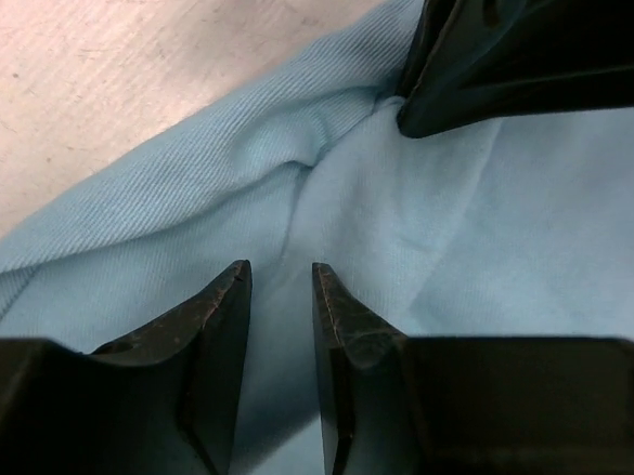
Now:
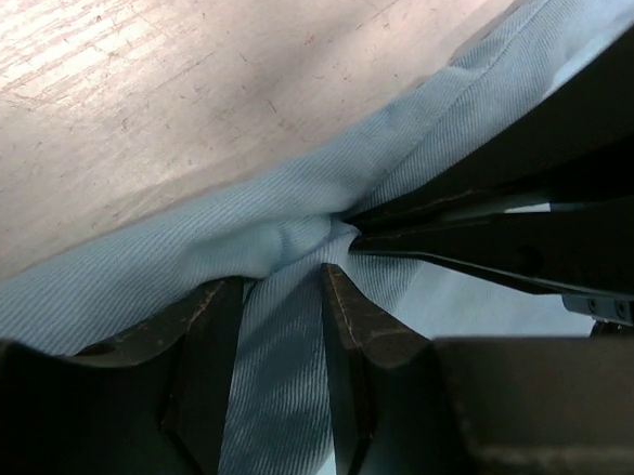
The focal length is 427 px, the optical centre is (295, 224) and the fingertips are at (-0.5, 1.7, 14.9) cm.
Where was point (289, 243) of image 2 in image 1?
[328, 124]
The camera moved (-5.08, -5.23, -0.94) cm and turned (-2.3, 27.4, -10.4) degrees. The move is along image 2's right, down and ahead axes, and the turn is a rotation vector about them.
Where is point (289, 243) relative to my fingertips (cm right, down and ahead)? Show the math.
Same point in image 1: (328, 124)
Lens distortion: small
With the camera's turn undone = (328, 124) rotated by (2.3, -27.4, 10.4) degrees = (136, 86)
Shift in y = 86 - 243 = -157 px
Pixels from centre = 86 - 224 = -138 px
Depth = (focal length × move down - pixels from centre × move ahead) / shift = (427 × (-5.23) - (-138) × (-0.94)) / (-157) = (-2233.21 - 129.72) / (-157) = -2362.93 / (-157) = 15.1 cm
Right of the camera = (x - centre x) × depth / focal length = (289 - 295) × 15.1 / 427 = -0.2 cm
Down from the camera = (y - centre y) × depth / focal length = (243 - 224) × 15.1 / 427 = 0.7 cm
From the fingertips = (right, down, depth) - fingertips = (-0.2, 0.7, 15.1) - (-0.5, 1.7, 14.9) = (0.3, -1.0, 0.2) cm
Would closing now pinch that exact spot? maybe
